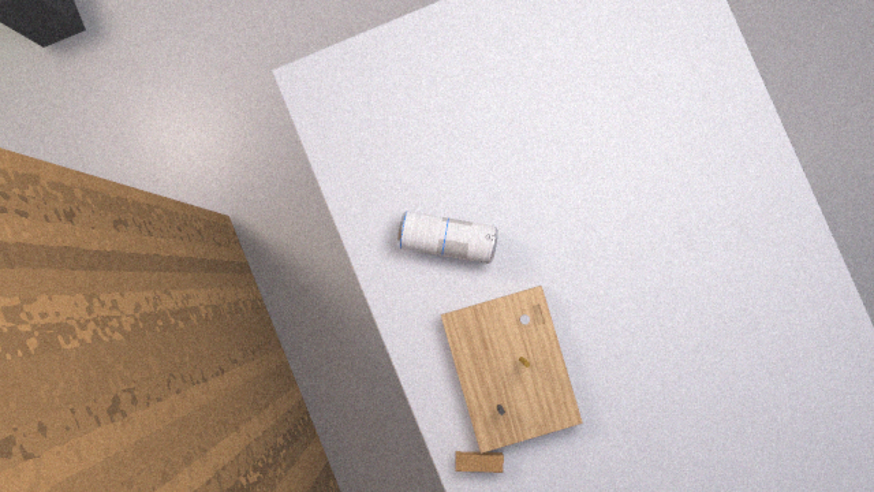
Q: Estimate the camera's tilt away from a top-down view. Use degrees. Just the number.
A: 3
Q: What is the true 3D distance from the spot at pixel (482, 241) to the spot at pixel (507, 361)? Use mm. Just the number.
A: 170
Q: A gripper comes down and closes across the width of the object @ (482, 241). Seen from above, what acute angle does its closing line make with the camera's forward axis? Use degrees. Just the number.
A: 10
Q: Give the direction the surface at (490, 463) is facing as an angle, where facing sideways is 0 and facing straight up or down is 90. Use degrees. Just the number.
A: 89
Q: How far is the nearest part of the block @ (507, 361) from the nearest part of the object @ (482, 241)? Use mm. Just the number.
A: 50
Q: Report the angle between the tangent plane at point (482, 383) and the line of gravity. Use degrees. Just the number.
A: 90
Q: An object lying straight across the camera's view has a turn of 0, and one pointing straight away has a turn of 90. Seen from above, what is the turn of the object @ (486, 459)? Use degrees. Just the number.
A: 2
